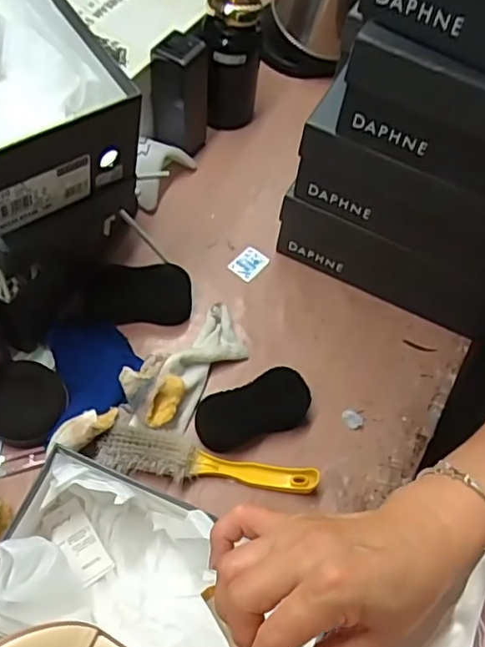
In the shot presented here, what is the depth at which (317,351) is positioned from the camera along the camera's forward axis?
2.334 feet

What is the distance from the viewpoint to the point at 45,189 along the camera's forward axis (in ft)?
1.78

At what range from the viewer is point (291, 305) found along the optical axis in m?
0.75

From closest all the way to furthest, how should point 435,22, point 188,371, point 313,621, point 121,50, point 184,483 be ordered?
point 313,621 < point 435,22 < point 184,483 < point 188,371 < point 121,50

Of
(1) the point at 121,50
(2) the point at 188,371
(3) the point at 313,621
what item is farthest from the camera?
(1) the point at 121,50

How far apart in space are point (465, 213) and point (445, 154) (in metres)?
0.06

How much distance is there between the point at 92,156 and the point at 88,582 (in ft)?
1.28

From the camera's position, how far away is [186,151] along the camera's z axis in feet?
2.76

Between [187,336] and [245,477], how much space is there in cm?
19.3

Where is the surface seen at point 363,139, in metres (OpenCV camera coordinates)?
(0.111, -0.161, 0.621)

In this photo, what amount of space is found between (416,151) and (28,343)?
17.36 inches

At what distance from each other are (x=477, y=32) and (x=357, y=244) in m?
0.24

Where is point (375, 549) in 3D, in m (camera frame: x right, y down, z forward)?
(0.064, 0.111, 0.269)

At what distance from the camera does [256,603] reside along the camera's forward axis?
262 millimetres

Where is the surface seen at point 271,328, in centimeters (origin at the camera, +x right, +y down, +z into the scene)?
(3.3, 1.6, 72.6)

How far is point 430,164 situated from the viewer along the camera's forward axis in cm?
60.0

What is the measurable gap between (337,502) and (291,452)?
0.239 ft

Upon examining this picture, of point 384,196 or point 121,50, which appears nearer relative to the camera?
point 384,196

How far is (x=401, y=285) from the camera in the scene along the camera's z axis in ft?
2.35

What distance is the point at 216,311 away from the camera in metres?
0.71

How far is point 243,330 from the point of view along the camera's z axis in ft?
2.36

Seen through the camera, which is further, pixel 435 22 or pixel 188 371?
pixel 188 371

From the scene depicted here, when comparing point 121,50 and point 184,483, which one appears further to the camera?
point 121,50
